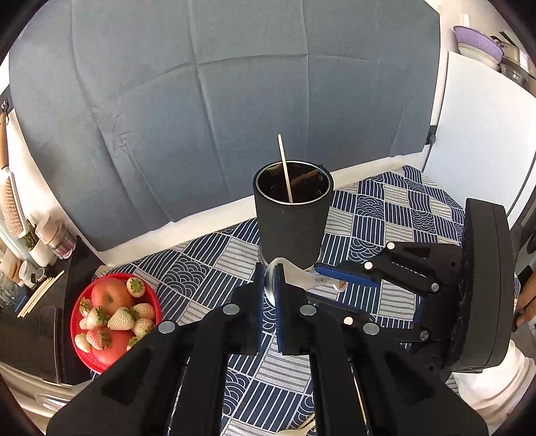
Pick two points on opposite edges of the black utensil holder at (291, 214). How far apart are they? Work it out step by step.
Physical span ≈ 9.9 cm
Edge pixels: (255, 203), (326, 220)
Span in the image = sqrt((326 - 255)^2 + (220 - 203)^2) = 73 px
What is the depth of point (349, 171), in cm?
54.0
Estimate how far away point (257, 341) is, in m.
0.07
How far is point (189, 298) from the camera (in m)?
0.32
